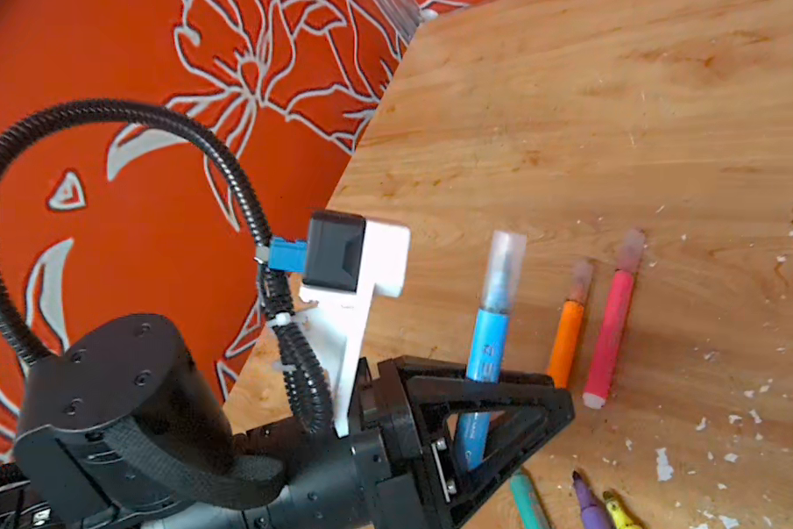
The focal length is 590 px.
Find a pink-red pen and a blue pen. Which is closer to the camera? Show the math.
Pink-red pen: pixel (599, 382), depth ≈ 40.9 cm
Blue pen: pixel (482, 338), depth ≈ 27.5 cm
Depths: 27.5 < 40.9
Closer: blue pen
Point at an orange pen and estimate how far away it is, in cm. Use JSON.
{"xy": [569, 327], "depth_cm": 44.6}
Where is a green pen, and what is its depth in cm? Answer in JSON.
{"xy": [534, 521], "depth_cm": 38.9}
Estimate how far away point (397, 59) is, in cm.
90.6
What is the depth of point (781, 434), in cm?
33.7
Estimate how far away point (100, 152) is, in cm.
63.3
